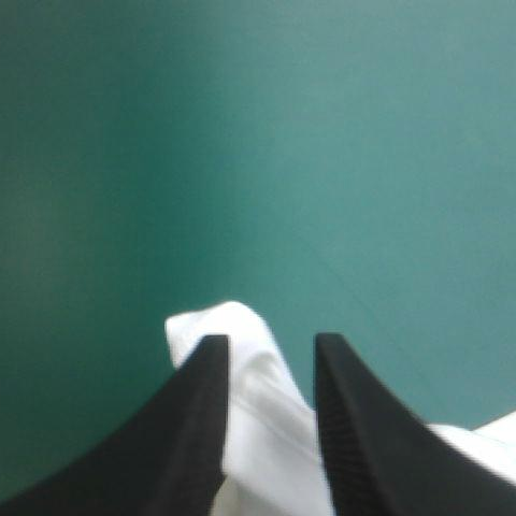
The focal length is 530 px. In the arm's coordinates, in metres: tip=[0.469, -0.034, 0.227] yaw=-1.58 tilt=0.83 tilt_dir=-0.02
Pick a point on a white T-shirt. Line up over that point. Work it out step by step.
White T-shirt: pixel (266, 441)
Spot straight below the gripper: (274, 434)
Offset right in the picture ≈ -0.004 m
Offset up in the picture ≈ -0.002 m
Picture right, in the arm's axes = (cos(yaw), sin(yaw)) = (cos(-1.58), sin(-1.58)) = (-0.009, -1.000)
Picture up, in the arm's axes = (-sin(yaw), cos(yaw)) = (1.000, -0.009)
Move = offset right × picture right + offset up × picture up = -0.004 × (-0.009, -1.000) + (-0.002) × (1.000, -0.009) = (-0.002, 0.004) m
Target = tip + move = (0.469, -0.034) + (-0.002, 0.004) = (0.467, -0.030) m
Length of the move = √((-0.002)² + 0.004²) = 0.004 m
Lined up before moving (within 0.02 m)? 0.004 < 0.02, so yes
